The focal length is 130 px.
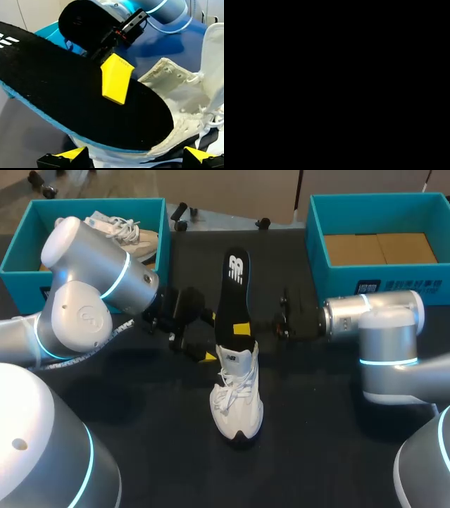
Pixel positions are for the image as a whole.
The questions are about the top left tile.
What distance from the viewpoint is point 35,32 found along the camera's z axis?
0.609 m

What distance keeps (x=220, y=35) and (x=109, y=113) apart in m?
0.114

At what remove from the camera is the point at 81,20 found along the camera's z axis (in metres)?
0.162

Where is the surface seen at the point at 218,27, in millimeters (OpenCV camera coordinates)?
(86, -52, 77)

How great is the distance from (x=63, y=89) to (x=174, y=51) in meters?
0.374

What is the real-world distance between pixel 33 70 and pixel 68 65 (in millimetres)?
29

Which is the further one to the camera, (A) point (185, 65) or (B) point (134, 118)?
(A) point (185, 65)

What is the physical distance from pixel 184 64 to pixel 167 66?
23.2 centimetres

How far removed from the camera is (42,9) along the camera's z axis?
1882 millimetres

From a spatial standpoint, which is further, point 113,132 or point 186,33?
point 186,33

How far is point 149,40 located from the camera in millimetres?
465

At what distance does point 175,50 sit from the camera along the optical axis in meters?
0.375

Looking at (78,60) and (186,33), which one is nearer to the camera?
(78,60)

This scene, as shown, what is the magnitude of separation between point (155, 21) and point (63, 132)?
0.699 meters

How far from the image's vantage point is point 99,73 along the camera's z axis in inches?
4.53

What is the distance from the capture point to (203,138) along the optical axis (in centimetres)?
11.0

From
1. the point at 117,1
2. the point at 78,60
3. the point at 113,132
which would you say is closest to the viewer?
the point at 113,132

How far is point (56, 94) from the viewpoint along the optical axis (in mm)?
79

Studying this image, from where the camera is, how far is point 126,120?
10.0 centimetres

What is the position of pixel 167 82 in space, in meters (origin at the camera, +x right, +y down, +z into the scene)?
(0.060, -0.002, 0.134)

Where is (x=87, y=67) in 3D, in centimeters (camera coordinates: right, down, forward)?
(-2.1, -1.4, 11.1)

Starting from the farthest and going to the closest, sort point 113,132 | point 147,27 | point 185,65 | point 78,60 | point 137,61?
point 147,27
point 137,61
point 185,65
point 78,60
point 113,132

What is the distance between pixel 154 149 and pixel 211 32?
0.116m
